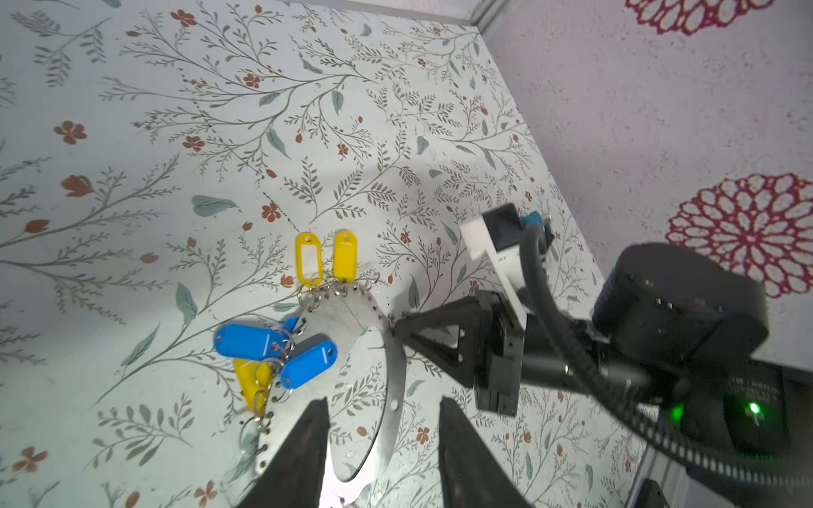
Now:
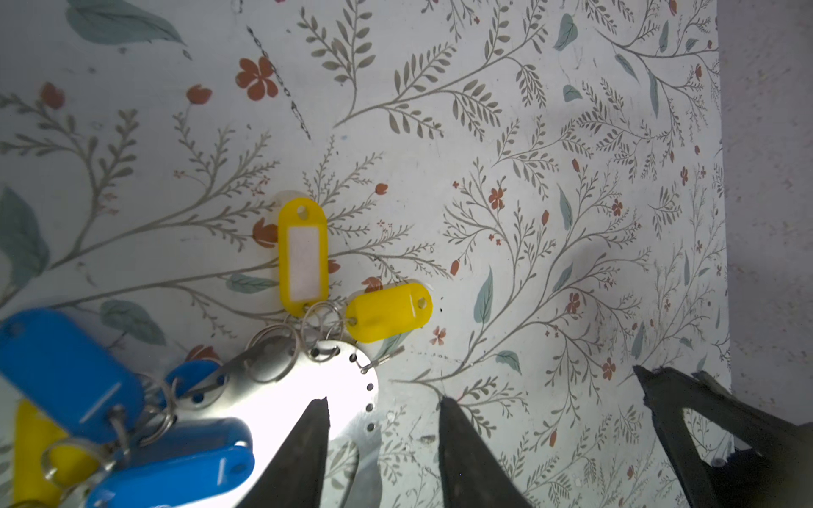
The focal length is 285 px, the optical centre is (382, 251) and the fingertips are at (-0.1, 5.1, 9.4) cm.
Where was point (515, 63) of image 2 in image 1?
[396, 168]
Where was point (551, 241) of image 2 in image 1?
[447, 253]
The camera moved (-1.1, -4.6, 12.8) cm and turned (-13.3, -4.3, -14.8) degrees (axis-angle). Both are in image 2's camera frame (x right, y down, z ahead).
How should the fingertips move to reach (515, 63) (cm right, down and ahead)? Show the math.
Match in image 1: (396, 168)
Lens distortion: small
With the camera's turn undone = (396, 168) rotated by (13.3, 4.3, 14.8) degrees = (452, 99)
Disparity in x = 452 - 515 = -63 px
Pixels from centre = 452 - 382 = 70 px
Depth = (focal length * move right - pixels from centre * move ahead) / disparity = (285 * (-1.1) - 70 * 12.8) / (-63) = (-313.5 - 896) / (-63) = -1209.5 / (-63) = 19.2 cm
Right of the camera ~ 9.0 cm
Down from the camera ~ -11.9 cm
From the fingertips = (right, down, depth) - fingertips = (9.0, -11.9, 19.2) - (-0.1, 5.1, 9.4) = (9.1, -17.0, 9.8) cm
Is that point where the fingertips would close? no
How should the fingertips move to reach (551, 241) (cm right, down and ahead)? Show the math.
Match in image 1: (447, 253)
Lens distortion: small
With the camera's turn undone = (447, 253) rotated by (13.3, 4.3, 14.8) degrees = (477, 206)
Disparity in x = 477 - 551 = -74 px
Pixels from centre = 477 - 382 = 95 px
Depth = (focal length * move right - pixels from centre * move ahead) / disparity = (285 * (-1.1) - 95 * 12.8) / (-74) = (-313.5 - 1216) / (-74) = -1529.5 / (-74) = 20.7 cm
Right of the camera = (x - centre x) * depth / focal length = (551 - 382) * 20.7 / 285 = 12.3 cm
Down from the camera = (y - centre y) * depth / focal length = (241 - 251) * 20.7 / 285 = -0.7 cm
From the fingertips = (right, down, depth) - fingertips = (12.3, -0.7, 20.7) - (-0.1, 5.1, 9.4) = (12.4, -5.8, 11.3) cm
Is that point where the fingertips would close? no
